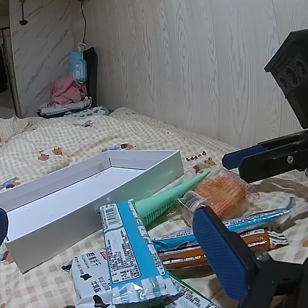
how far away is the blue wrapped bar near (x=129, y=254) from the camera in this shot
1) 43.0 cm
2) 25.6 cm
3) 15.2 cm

3)

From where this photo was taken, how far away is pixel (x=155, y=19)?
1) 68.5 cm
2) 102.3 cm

2)

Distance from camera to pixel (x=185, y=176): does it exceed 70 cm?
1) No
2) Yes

1)

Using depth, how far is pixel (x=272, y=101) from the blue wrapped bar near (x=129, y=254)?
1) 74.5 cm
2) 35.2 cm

1)

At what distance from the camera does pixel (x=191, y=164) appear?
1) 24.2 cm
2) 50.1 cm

2)

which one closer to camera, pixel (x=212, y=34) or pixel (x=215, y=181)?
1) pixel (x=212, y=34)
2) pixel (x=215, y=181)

2)

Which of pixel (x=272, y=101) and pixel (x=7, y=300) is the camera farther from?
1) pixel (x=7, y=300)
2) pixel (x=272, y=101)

2)

